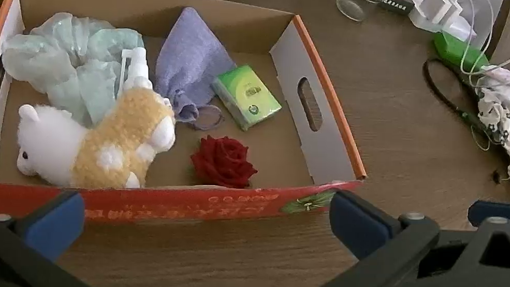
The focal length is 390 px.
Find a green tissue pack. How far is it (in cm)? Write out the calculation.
Location: (248, 95)
Edges: (227, 72), (263, 120)
Apparent span = sqrt((263 - 227)**2 + (120 - 72)**2) = 60 px
Physical span ~ 6.7 cm
Distance = focal length * physical span / apparent span = 390 * 6.7 / 60 = 43.5 cm
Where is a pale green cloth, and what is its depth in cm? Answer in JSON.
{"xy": [72, 57], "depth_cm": 36.0}
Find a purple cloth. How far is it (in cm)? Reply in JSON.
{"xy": [192, 57], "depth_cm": 39.4}
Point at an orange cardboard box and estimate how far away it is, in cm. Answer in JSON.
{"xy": [330, 145], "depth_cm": 37.8}
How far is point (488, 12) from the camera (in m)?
0.871
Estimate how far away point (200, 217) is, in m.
0.329
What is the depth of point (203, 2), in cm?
43.0
